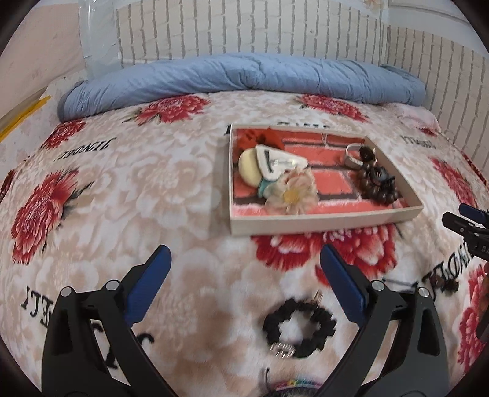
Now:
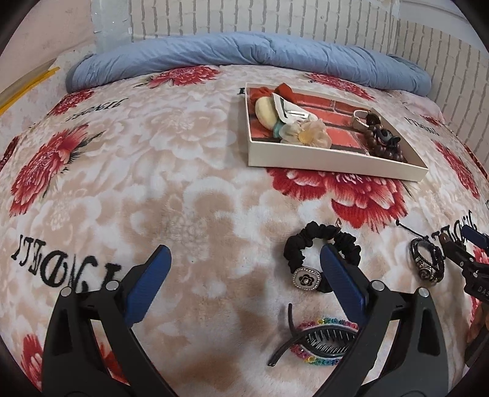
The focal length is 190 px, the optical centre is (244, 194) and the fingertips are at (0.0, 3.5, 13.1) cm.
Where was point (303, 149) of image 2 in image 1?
[286, 220]
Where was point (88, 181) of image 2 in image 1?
[82, 244]
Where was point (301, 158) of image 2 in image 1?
[285, 226]
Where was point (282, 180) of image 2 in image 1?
[266, 249]
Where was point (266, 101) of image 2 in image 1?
[249, 158]
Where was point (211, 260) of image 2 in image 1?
[199, 333]
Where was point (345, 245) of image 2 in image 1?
[322, 319]
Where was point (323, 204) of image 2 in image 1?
[306, 272]
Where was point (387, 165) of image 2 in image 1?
[379, 216]
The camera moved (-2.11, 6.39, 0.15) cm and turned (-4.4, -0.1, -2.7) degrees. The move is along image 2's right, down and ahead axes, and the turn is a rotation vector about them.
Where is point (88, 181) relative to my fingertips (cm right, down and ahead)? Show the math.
Same point in image 1: (82, 244)
Lens distortion: too large to triangulate
Depth ≈ 19.3 cm
Right of the camera ≈ -21.4 cm
Down from the camera ≈ -1.8 cm
From the fingertips = (right, down, depth) - fingertips = (-21.4, -1.8, 19.3) - (0.0, 3.5, 13.1) = (-21.4, -5.3, 6.2) cm
Between the fingers? no
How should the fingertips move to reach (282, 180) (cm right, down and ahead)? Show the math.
Same point in image 1: (266, 249)
Lens distortion: small
With the camera's turn undone = (266, 249) rotated by (4.4, 0.1, 2.7) degrees = (264, 234)
Disparity in y = 234 - 180 = 54 px
Pixels from centre = 234 - 194 = 40 px
Depth = (focal length · move down - pixels from centre · move ahead) / disparity = (190 · 6.39 - 40 · 0.15) / 54 = (1214.1 - 6) / 54 = 1208.1 / 54 = 22.4 cm
Right of the camera ≈ 4.6 cm
Down from the camera ≈ -1.6 cm
From the fingertips = (right, down, depth) - fingertips = (4.6, -1.6, 22.4) - (0.0, 3.5, 13.1) = (4.6, -5.1, 9.3) cm
Between the fingers? no
